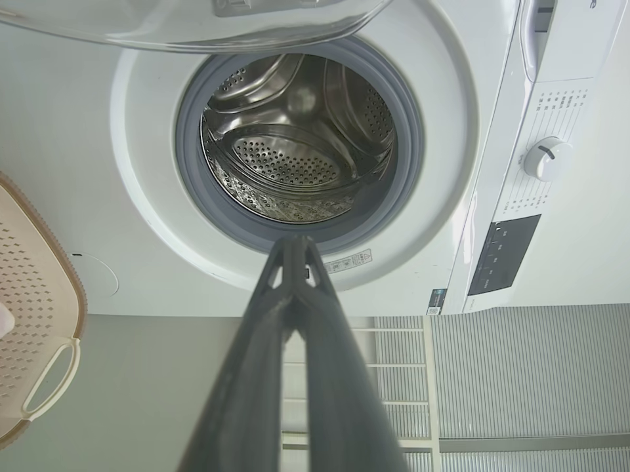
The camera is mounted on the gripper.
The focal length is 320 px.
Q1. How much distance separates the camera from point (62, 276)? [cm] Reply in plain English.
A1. Seen from the camera, point (62, 276) lies at a depth of 45.3 centimeters.

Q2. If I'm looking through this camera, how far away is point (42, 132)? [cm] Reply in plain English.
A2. From the viewpoint of this photo, point (42, 132) is 41.7 centimeters away.

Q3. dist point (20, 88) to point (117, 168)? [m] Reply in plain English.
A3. The actual distance between point (20, 88) and point (117, 168) is close to 0.153 meters.

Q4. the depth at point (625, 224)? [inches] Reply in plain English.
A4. The camera sees point (625, 224) at a depth of 21.2 inches.

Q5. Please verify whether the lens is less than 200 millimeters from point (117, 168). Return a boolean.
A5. False

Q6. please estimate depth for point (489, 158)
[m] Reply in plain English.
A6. Measured from the camera, point (489, 158) is 0.431 meters away.

